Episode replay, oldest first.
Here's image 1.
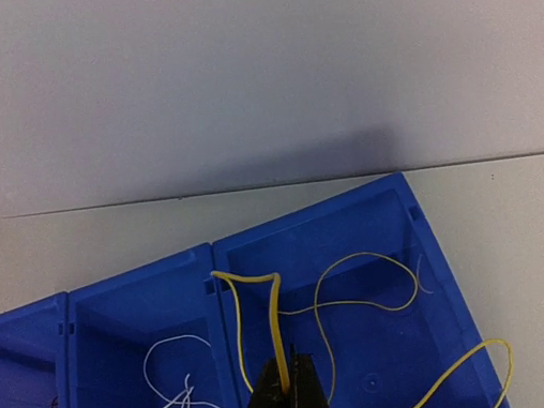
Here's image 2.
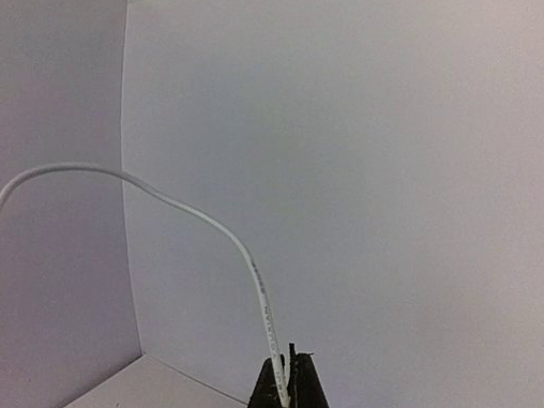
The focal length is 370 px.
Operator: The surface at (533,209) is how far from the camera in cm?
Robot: 44.3
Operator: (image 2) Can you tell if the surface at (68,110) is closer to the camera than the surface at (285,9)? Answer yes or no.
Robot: no
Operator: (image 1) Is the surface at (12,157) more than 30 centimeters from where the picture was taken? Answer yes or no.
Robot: yes
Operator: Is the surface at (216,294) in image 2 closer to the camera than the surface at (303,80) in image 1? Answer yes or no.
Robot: no
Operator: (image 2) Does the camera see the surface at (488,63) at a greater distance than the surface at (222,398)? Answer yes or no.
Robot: no
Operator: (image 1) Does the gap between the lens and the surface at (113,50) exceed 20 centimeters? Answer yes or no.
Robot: yes
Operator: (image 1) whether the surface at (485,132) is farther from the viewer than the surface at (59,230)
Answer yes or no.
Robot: no
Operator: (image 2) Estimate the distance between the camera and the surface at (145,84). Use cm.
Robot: 74.1
